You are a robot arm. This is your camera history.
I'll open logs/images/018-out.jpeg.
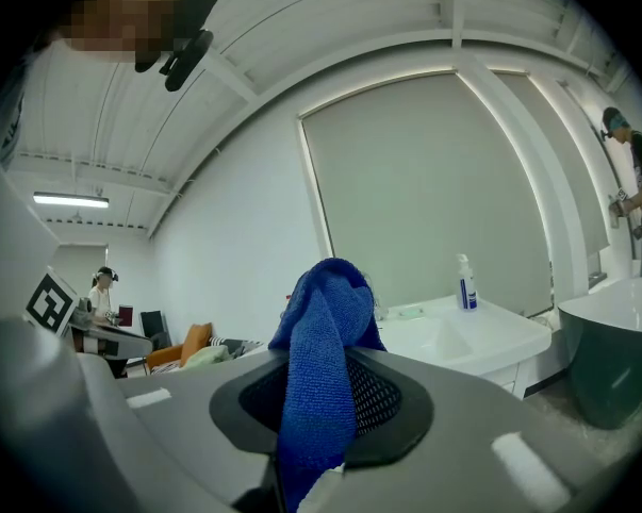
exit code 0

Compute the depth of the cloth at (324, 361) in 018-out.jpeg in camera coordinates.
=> About 69 mm
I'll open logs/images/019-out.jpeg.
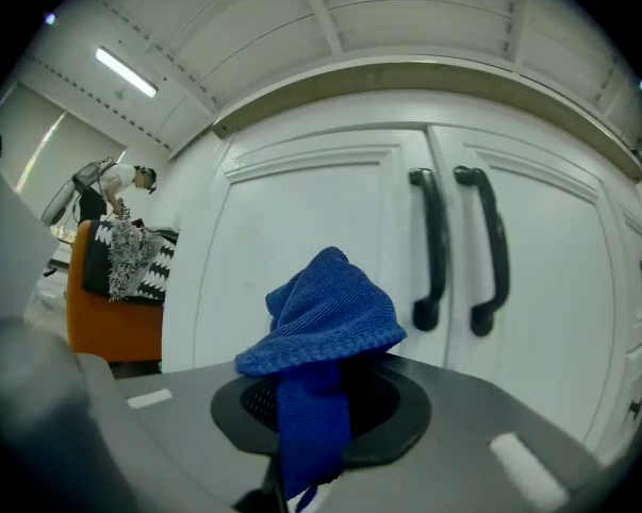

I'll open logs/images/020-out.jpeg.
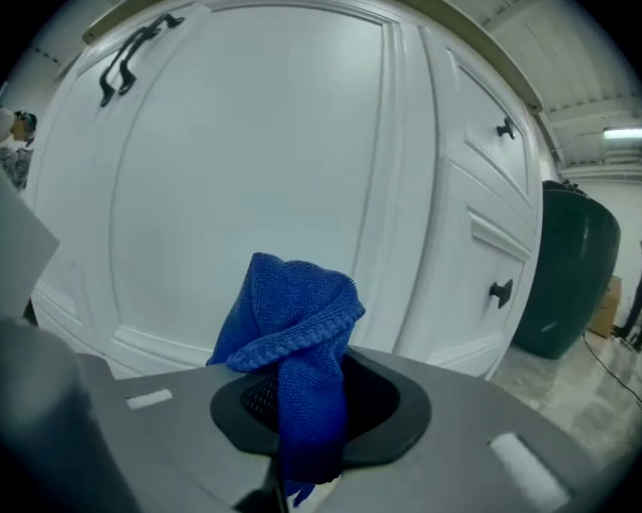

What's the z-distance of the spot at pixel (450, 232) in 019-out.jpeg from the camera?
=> About 91 mm
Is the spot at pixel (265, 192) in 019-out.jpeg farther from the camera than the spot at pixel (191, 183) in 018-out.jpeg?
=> No
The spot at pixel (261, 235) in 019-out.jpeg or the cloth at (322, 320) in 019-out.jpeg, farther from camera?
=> The spot at pixel (261, 235) in 019-out.jpeg
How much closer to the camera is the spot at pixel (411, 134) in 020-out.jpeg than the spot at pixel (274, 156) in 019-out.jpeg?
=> 84 mm
